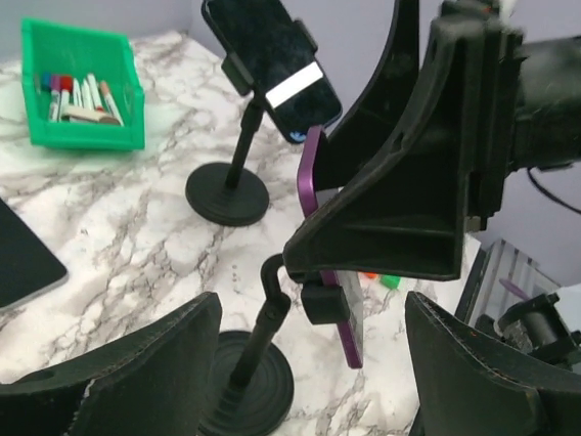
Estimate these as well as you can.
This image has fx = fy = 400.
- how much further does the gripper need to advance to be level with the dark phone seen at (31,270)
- 14.8 centimetres from the fingertips.
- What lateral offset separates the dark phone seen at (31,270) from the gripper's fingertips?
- 28.0 centimetres left.
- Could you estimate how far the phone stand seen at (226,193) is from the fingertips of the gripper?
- 41.6 centimetres away.
